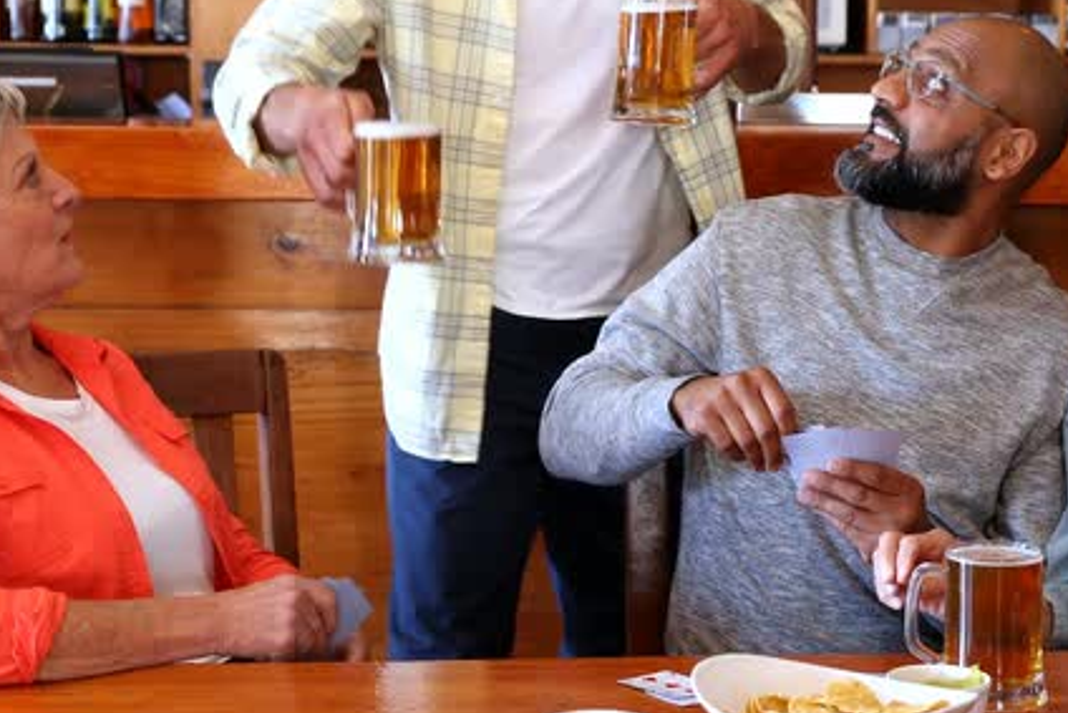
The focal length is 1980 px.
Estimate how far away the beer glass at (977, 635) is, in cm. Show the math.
Endpoints: (993, 542), (993, 711)
True size ~ 13.8 cm
Size in the image = 711 - 542 = 169 px
Distance = focal length * true size / size in the image = 1980 * 13.8 / 169 = 161.7 cm
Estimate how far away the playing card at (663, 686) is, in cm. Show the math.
Endpoints: (619, 679), (698, 701)
True size ~ 6.8 cm
Size in the image = sqrt((698 - 619)**2 + (701 - 679)**2) = 82 px
Distance = focal length * true size / size in the image = 1980 * 6.8 / 82 = 164.2 cm
